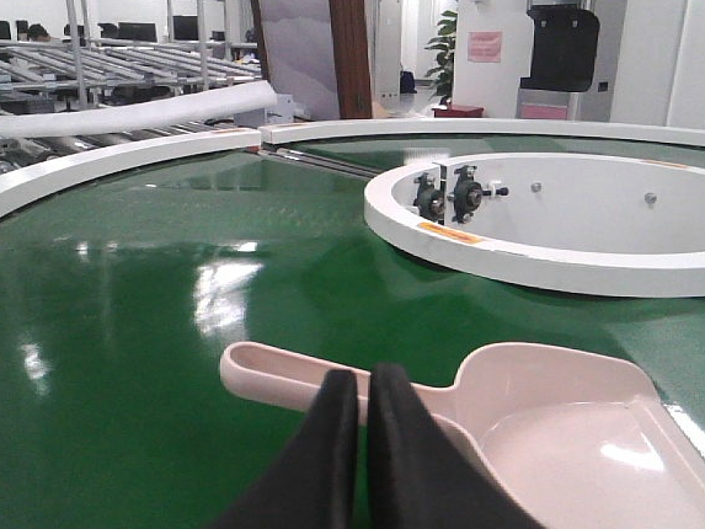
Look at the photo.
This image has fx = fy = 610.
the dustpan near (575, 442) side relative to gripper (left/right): right
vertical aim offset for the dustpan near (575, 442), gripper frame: down 181 mm
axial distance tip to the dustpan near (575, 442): 211 mm
